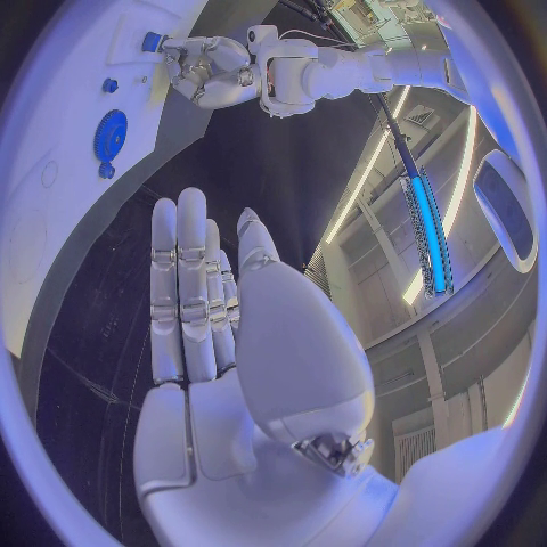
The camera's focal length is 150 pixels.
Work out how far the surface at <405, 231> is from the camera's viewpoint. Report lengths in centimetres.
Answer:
209.1
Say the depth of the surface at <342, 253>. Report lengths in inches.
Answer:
123.4
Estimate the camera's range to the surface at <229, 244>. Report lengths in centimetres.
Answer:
106.9
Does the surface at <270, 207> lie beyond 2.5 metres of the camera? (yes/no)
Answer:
No
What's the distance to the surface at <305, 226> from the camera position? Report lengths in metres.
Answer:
1.240
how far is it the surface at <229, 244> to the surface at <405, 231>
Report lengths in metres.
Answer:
2.956
